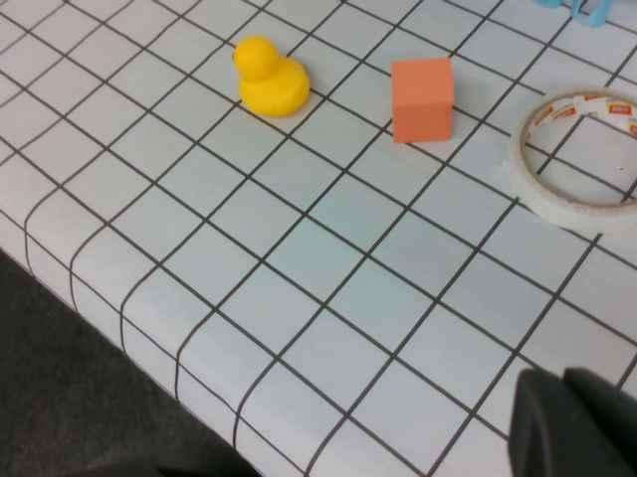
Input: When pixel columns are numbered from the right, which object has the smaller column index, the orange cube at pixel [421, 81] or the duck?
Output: the orange cube
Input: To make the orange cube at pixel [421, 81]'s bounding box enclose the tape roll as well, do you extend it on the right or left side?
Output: right
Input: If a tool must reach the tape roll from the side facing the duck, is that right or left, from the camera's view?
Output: left
